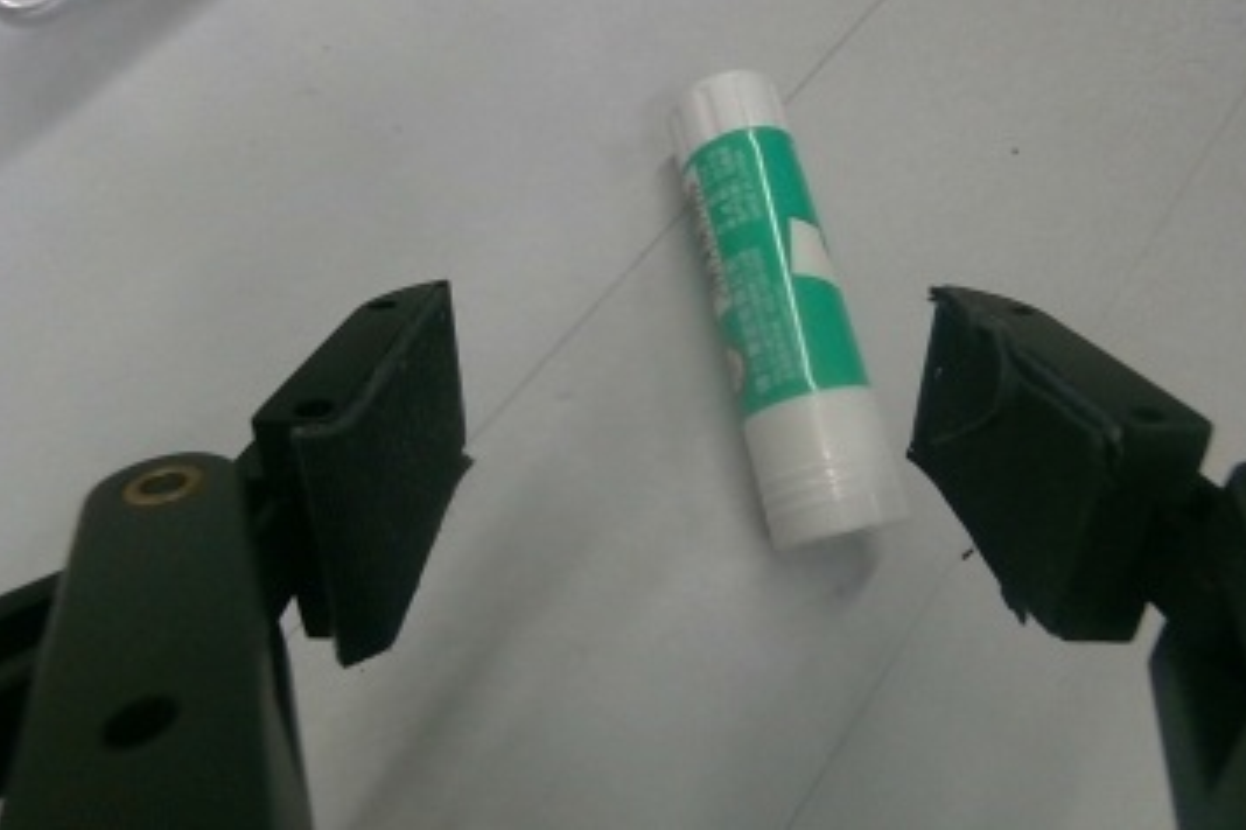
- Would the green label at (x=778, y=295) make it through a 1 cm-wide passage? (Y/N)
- N
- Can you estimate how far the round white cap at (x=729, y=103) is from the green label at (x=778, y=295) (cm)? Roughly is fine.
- 4 cm
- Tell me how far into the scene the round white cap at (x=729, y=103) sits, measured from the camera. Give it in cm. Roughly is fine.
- 16 cm
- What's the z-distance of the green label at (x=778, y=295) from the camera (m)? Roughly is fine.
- 0.14 m
